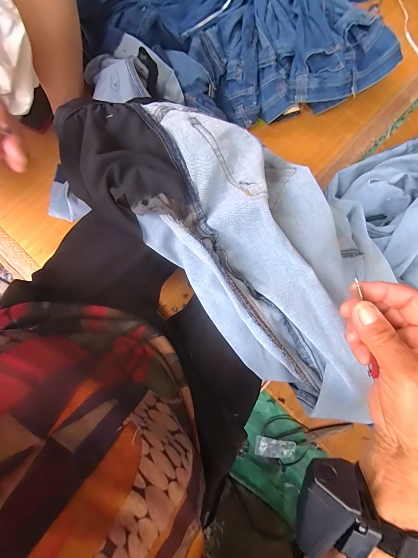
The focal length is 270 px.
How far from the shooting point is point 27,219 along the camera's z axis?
27.78 inches

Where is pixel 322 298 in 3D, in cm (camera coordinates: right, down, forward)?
(11.4, 2.0, 27.4)

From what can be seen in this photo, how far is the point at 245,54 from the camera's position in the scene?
678 millimetres

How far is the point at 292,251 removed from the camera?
0.893ft

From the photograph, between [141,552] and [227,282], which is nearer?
[141,552]

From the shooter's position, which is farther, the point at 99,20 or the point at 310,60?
the point at 99,20

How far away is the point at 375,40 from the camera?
2.169 ft

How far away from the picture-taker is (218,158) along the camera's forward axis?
283 mm

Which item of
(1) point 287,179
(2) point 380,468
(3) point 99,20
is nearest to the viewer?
(2) point 380,468

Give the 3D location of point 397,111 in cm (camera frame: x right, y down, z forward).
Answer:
(52.1, -46.4, 76.0)

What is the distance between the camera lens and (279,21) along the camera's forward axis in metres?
0.68

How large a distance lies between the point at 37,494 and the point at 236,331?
204 mm

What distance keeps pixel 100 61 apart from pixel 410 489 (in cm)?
87.7

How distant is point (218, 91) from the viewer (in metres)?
0.74

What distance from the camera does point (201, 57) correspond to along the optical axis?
67.4 cm

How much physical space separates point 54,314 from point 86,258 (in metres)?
0.07

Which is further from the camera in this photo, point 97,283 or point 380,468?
point 97,283

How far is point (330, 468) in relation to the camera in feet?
0.62

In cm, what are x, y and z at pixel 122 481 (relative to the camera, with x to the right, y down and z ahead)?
(-5.8, 13.6, 18.4)

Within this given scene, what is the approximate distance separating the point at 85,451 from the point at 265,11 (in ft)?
3.10

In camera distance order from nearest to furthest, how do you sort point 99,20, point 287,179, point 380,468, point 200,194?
point 380,468 < point 200,194 < point 287,179 < point 99,20

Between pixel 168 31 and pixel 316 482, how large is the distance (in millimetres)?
902
